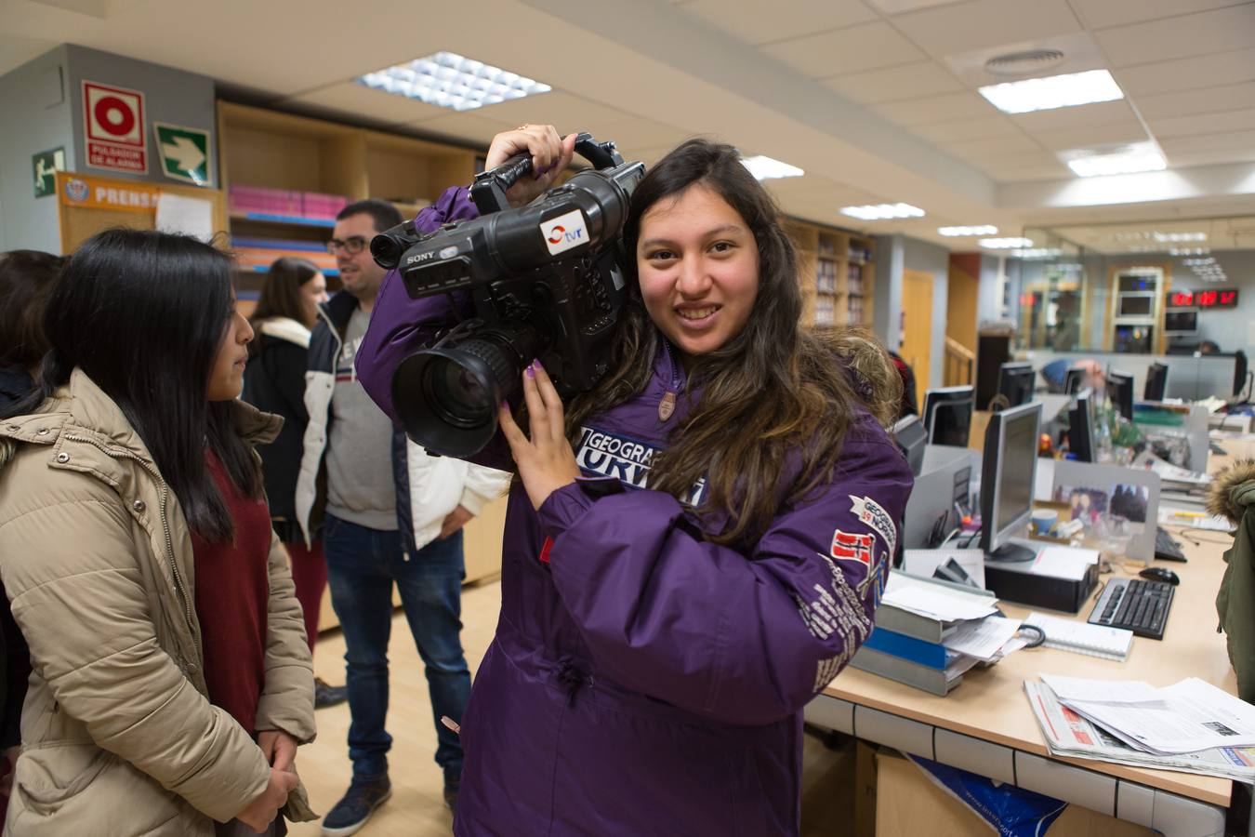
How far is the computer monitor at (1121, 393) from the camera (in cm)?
396.3
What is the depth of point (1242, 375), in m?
5.559
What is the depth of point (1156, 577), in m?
2.186
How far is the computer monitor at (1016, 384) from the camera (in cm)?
355.5
